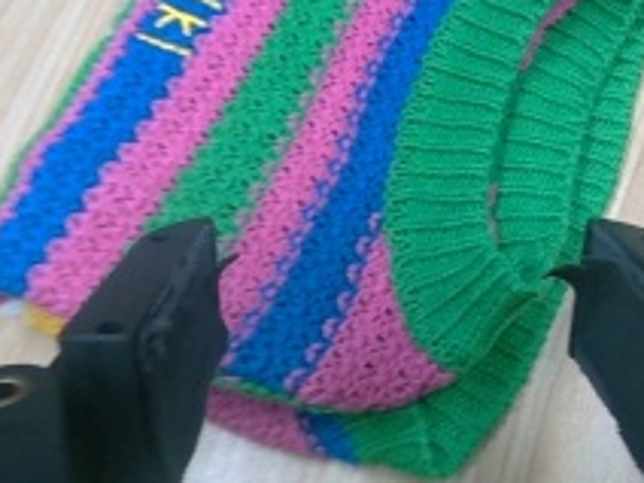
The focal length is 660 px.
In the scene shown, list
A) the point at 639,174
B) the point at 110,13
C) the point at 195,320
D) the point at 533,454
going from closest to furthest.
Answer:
the point at 195,320, the point at 533,454, the point at 639,174, the point at 110,13

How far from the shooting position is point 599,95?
0.514 ft

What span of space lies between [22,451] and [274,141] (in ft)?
0.324

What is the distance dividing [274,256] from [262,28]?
5.9cm

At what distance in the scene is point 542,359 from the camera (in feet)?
0.448

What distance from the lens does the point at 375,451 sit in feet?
0.437

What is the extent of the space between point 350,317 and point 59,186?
0.225 feet

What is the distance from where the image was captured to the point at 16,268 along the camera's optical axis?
138 mm

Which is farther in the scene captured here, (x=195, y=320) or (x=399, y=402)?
(x=399, y=402)

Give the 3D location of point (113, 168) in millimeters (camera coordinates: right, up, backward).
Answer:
(-45, 16, -147)

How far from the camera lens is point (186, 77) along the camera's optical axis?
156 millimetres

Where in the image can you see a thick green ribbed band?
[499,153]

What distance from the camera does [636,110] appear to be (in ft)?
0.514

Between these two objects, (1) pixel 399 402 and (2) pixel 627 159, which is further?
(2) pixel 627 159

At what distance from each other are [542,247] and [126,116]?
0.097 m

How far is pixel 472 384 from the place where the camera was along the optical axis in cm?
13.3

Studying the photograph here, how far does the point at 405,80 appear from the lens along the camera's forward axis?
0.514 feet

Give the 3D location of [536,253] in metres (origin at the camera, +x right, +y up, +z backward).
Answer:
(0.046, -0.003, -0.140)
